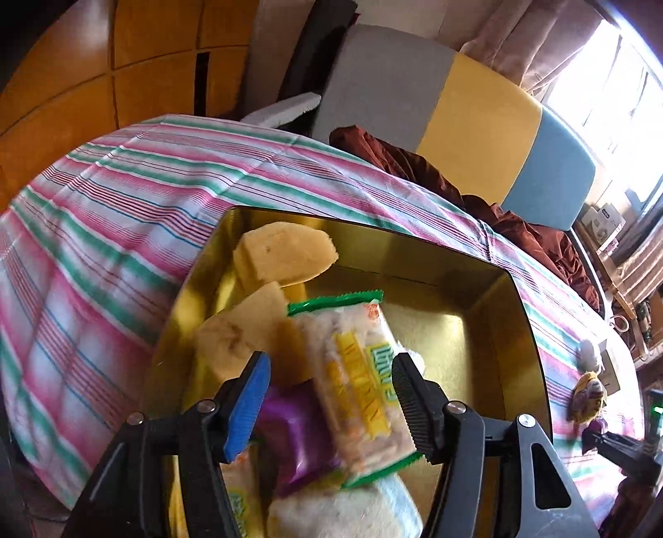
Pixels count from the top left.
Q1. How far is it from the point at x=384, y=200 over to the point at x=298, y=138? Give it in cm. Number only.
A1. 19.3

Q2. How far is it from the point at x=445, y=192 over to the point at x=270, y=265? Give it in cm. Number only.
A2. 39.4

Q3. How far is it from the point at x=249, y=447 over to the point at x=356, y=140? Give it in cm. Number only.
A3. 46.2

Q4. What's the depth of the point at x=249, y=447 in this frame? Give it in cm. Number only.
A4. 11.7

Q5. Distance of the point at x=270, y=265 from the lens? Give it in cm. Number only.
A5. 15.0

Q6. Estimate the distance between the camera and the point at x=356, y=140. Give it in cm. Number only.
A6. 39.8

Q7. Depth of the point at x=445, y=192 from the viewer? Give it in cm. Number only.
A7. 40.8

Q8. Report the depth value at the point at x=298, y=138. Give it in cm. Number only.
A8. 37.3

